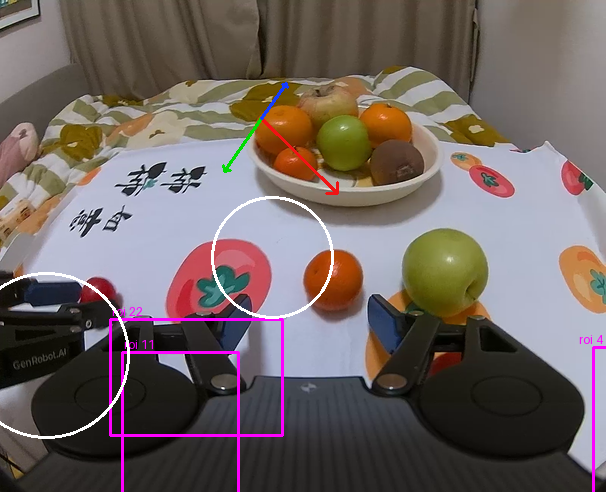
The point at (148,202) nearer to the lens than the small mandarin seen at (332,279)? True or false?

false

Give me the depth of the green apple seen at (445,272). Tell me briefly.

It's about 139 mm away.

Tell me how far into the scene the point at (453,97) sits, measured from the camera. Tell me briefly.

It's about 835 mm away.

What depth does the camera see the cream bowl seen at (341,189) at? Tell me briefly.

204 mm or so.

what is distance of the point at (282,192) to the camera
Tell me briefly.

The point at (282,192) sits about 260 mm away.

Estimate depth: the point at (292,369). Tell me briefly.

Close to 145 mm.

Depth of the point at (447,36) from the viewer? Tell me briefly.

Around 980 mm.

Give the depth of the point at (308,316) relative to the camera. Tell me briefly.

It's 171 mm away.

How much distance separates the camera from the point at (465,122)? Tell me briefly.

Approximately 752 mm.

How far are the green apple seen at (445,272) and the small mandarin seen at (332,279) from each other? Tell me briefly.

~63 mm

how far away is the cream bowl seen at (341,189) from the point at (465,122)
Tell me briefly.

It's about 798 mm.

